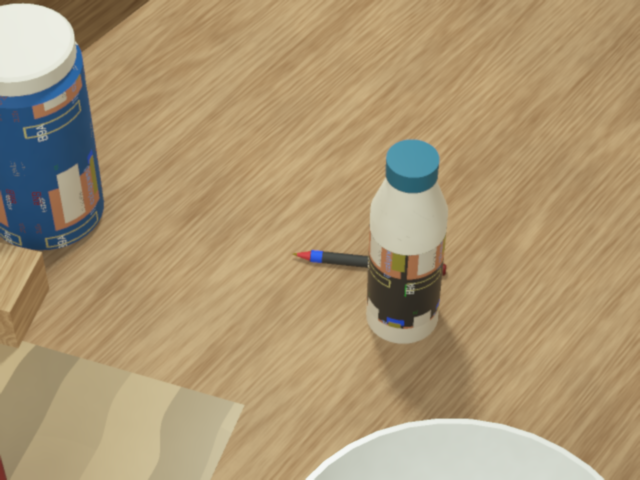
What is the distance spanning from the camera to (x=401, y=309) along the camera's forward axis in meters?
0.936

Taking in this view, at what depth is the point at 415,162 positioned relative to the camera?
0.867 metres

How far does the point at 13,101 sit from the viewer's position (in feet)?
2.974

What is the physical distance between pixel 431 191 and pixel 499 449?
0.150 m

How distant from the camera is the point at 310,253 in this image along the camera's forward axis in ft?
3.278

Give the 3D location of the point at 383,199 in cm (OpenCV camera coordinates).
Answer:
(3.6, -2.3, 88.5)

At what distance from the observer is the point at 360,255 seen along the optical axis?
99.9 centimetres

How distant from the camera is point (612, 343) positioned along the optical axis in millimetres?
962

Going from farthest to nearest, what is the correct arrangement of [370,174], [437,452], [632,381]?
[370,174], [632,381], [437,452]

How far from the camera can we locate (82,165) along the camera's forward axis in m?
0.969

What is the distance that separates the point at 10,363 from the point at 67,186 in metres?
0.115

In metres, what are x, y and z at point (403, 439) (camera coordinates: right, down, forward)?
(0.045, 0.107, 0.835)

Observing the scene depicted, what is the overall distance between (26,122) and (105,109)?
18.3cm

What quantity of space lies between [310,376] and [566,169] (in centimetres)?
24.7

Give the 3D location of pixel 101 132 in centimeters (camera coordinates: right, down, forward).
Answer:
(-15.2, -7.5, 108.2)

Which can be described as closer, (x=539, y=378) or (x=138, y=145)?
(x=539, y=378)

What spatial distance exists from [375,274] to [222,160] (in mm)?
187

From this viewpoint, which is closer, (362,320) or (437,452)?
(437,452)

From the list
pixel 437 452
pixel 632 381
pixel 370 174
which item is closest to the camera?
pixel 437 452

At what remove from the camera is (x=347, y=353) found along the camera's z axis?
95.6 cm

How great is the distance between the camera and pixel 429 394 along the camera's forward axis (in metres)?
0.936

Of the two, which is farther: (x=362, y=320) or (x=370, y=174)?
(x=370, y=174)

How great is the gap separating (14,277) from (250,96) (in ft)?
0.800
